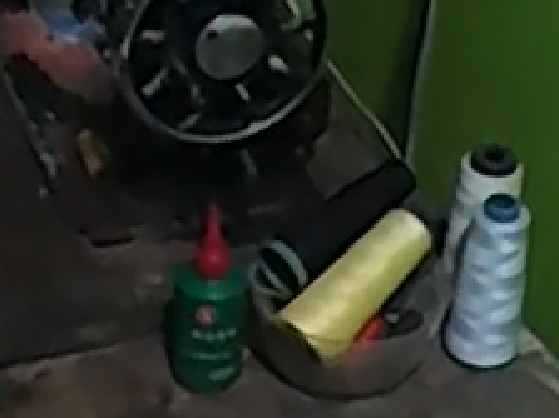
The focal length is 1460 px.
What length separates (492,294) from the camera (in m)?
0.885

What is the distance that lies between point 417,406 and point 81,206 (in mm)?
267

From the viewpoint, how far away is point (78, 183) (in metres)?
1.018

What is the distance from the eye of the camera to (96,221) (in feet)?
3.200

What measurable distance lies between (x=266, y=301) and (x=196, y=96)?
5.44 inches

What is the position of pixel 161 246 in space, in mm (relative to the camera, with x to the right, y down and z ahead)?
(-76, 24, 962)

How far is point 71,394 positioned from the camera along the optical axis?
0.874 meters

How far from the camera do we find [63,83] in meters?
1.141

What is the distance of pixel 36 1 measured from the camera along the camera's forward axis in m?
1.215

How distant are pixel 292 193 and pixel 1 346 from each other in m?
0.229

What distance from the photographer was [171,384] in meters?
0.880

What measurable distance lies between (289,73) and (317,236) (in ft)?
0.352

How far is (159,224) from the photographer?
38.33 inches

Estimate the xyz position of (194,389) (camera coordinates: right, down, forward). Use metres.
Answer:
(-0.050, 0.107, 0.881)

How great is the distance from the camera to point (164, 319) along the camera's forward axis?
0.908m

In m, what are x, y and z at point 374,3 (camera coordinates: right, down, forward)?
(0.078, -0.170, 1.199)
